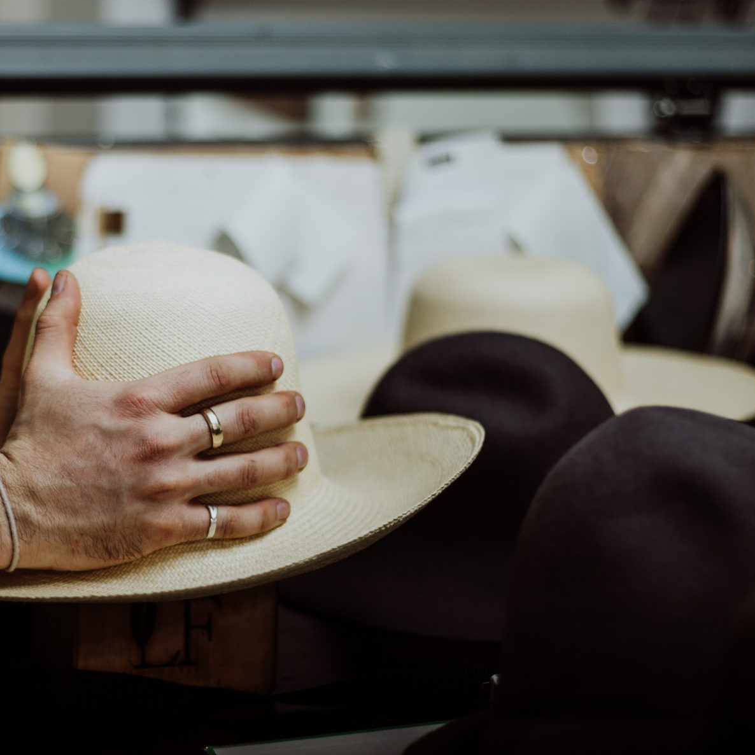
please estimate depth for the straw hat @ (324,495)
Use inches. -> Looks like 47.5 inches.
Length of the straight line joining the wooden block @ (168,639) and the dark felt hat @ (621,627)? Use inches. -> That's roughly 13.2 inches.
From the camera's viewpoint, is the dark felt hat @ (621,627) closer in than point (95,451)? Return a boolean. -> True
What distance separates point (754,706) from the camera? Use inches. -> Somewhere near 30.1 inches.
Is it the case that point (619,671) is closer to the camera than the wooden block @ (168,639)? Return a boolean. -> True
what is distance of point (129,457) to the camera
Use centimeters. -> About 110.3 centimeters from the camera.
